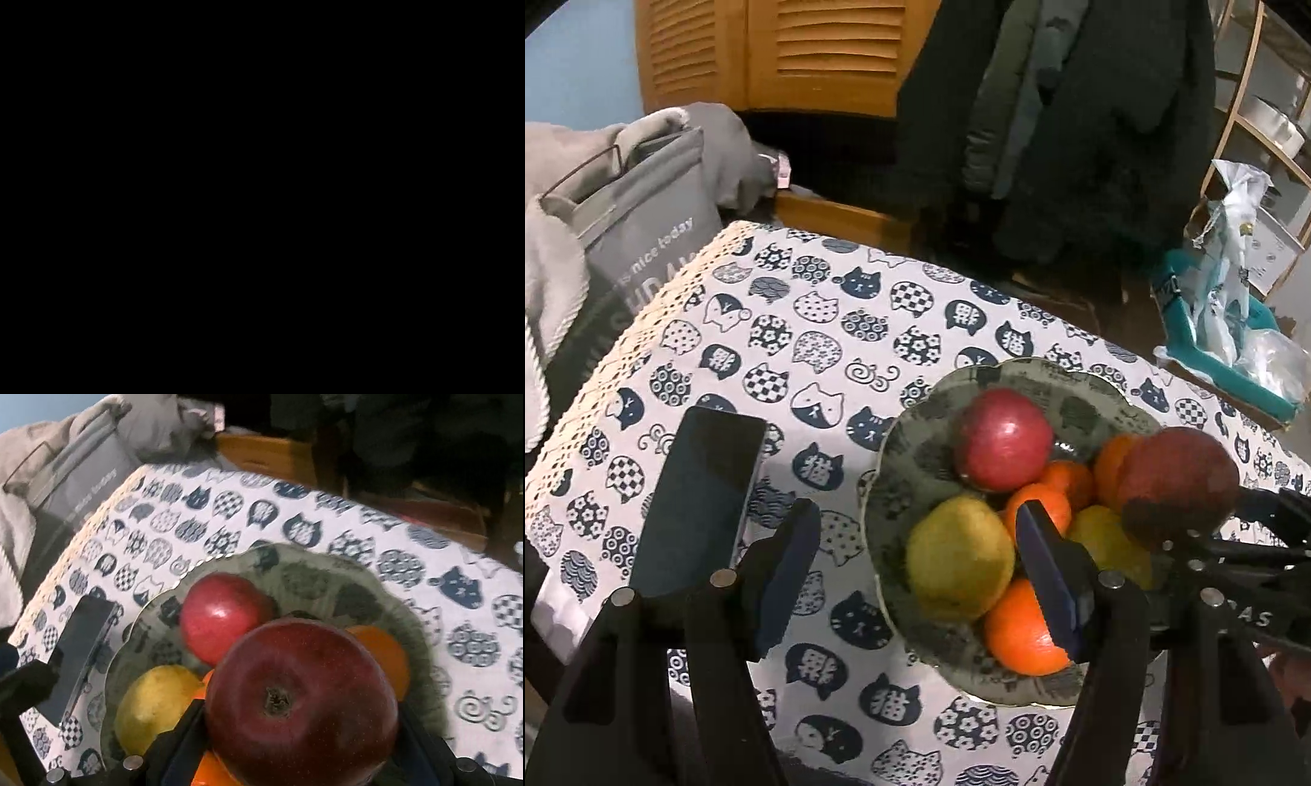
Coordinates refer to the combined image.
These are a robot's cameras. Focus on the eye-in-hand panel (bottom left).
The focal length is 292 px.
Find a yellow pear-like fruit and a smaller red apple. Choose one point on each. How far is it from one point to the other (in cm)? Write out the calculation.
Yellow pear-like fruit: at (150, 707), depth ≈ 16.4 cm
Smaller red apple: at (221, 617), depth ≈ 18.1 cm
Gap in the image plane ≈ 7.3 cm
Depth gap = 18.1 − 16.4 = 1.7 cm
Straight-line distance = √(gap in the image plane² + depth gap²) = √(7.3² + 1.7²) = 7.5 cm
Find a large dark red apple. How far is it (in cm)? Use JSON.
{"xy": [302, 710], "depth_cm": 8.3}
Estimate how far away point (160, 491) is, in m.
0.341
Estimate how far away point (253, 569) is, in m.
0.262
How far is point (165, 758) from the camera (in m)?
0.075
